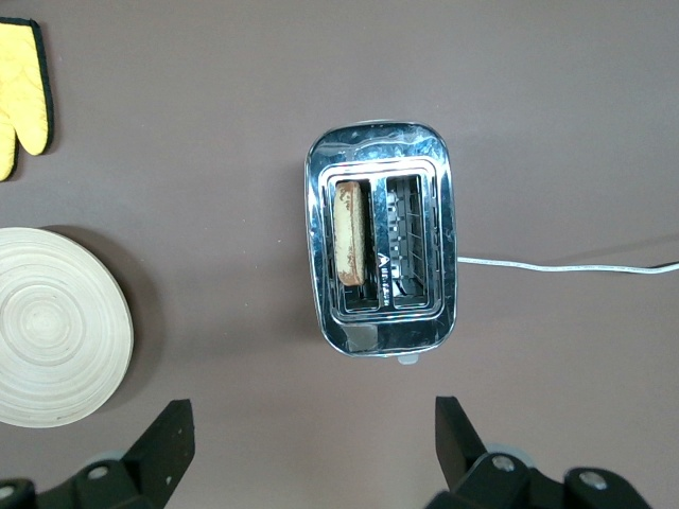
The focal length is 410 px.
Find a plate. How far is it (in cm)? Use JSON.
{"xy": [67, 339], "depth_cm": 62.2}
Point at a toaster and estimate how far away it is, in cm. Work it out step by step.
Position in the image: (378, 182)
Edge pixels: (374, 121), (388, 355)
Size in pixels = √((388 − 374)² + (355 − 121)²) = 234 px
Real size ≈ 24.6 cm
Distance from the camera = focal length × real size / size in pixels = 410 × 24.6 / 234 = 43.1 cm
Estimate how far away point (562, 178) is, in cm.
59.0
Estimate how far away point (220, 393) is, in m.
0.645
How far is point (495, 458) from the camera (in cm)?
10.8
